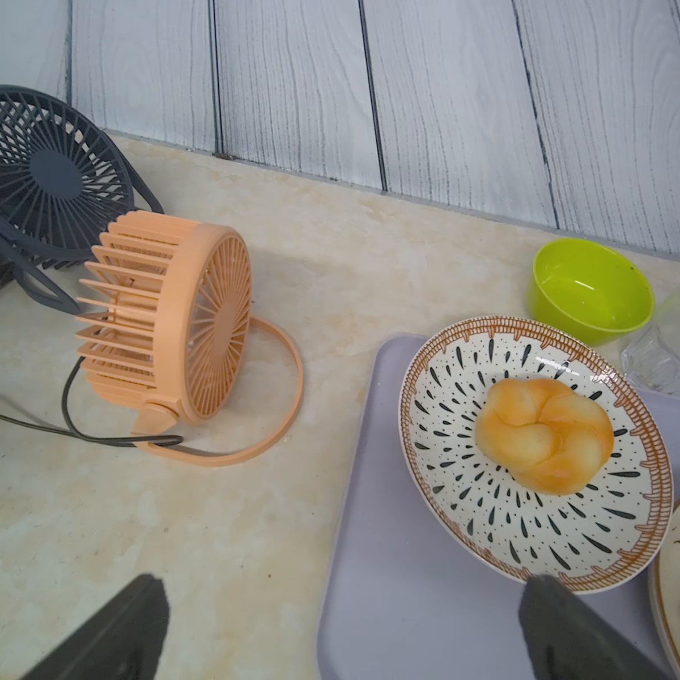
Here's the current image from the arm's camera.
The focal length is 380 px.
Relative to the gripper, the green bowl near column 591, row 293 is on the right.
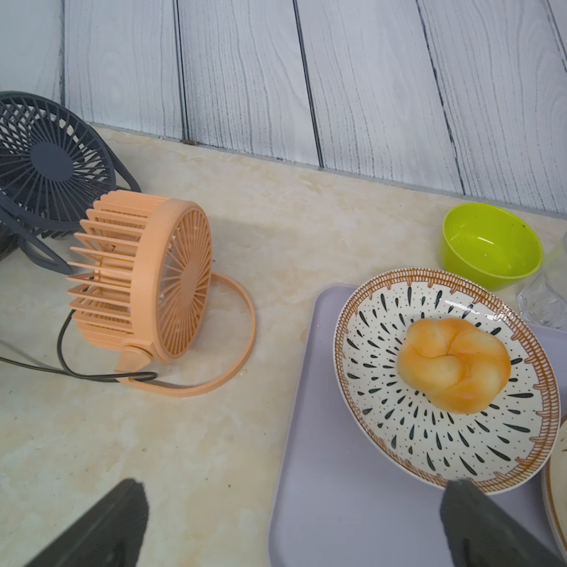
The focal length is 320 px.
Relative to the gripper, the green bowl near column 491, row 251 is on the right.
